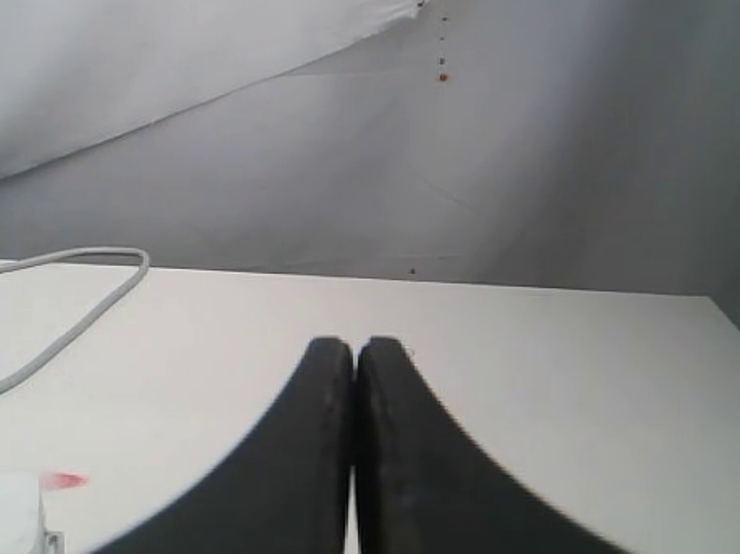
Looking through the camera, the point at column 250, row 395 is about 52 centimeters away.
Of the point at column 592, row 483 and the point at column 423, row 393, the shallower in depth is the point at column 423, row 393.
In the depth comparison of the point at column 8, row 429 and the point at column 679, row 276, the closer one is the point at column 8, row 429.
A straight line from the point at column 423, row 393 to the point at column 163, row 116 would be 67 centimeters long.
Between the point at column 152, row 543 and the point at column 163, row 116, the one that lies farther from the camera is the point at column 163, row 116.
